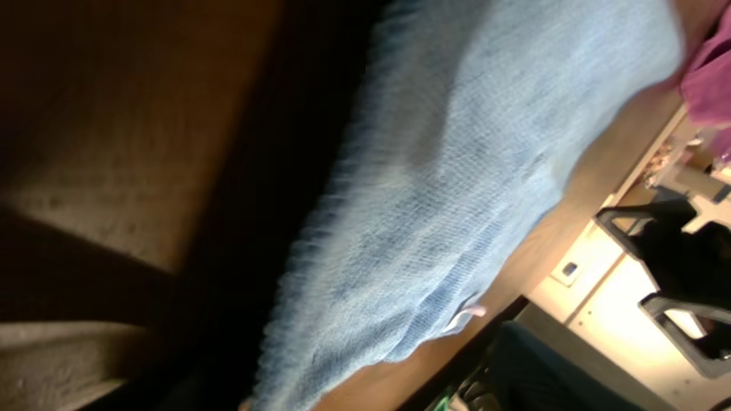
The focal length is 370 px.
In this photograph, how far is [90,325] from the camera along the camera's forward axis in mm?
65

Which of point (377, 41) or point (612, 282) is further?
point (612, 282)

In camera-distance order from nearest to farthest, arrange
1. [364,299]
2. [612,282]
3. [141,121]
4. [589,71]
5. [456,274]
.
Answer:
[141,121] < [364,299] < [589,71] < [456,274] < [612,282]

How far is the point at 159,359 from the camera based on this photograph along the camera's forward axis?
8.3cm

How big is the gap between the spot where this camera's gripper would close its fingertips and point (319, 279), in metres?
0.019

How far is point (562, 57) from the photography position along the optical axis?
5.23 inches

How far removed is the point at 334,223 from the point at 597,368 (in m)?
3.648

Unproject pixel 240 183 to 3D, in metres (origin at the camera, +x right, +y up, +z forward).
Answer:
(-0.025, 0.004, 0.071)

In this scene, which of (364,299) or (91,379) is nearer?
(91,379)

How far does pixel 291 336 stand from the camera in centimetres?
9.7

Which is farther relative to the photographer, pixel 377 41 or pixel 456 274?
pixel 456 274

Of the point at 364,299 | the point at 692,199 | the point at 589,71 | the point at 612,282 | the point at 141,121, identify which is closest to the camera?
the point at 141,121

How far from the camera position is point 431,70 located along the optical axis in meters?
0.087

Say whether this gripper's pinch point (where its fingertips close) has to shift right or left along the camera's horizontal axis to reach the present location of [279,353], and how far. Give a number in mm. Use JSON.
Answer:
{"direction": "left", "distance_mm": 22}

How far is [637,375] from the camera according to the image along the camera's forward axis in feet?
9.322

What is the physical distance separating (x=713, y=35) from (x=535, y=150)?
1.649 feet

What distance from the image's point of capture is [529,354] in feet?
0.244

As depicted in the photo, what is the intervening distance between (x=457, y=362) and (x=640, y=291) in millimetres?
3201

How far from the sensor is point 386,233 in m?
0.112

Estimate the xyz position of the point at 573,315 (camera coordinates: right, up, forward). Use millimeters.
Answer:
(1785, -954, 3196)

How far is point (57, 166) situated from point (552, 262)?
84.7 centimetres

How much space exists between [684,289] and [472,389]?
11.51 inches

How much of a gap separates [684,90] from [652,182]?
86.3cm

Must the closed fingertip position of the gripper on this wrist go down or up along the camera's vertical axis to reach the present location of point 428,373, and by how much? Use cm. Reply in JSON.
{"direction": "down", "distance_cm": 15.5}

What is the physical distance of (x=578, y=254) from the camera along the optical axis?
3.262 m

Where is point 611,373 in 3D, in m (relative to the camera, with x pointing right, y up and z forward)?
(1.915, -1.323, 2.887)

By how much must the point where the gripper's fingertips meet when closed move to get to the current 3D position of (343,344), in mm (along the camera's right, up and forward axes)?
(-8, -17, 41)
